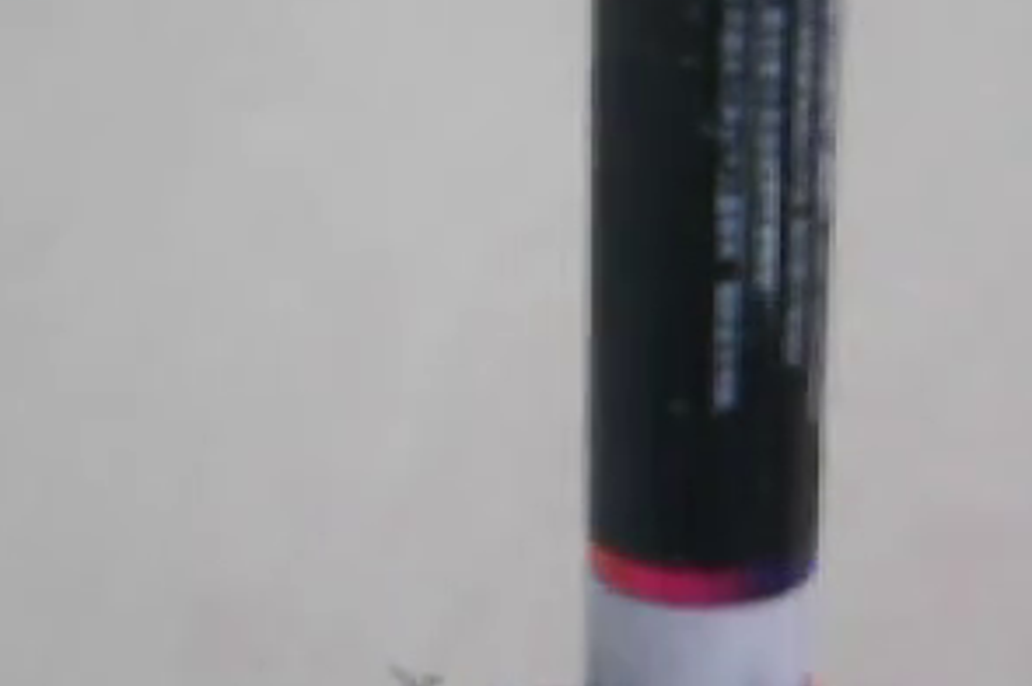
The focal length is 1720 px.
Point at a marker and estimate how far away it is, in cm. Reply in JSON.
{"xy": [711, 131], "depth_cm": 8.7}
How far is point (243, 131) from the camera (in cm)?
23.8
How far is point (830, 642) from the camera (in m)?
0.221
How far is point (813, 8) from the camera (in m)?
0.088
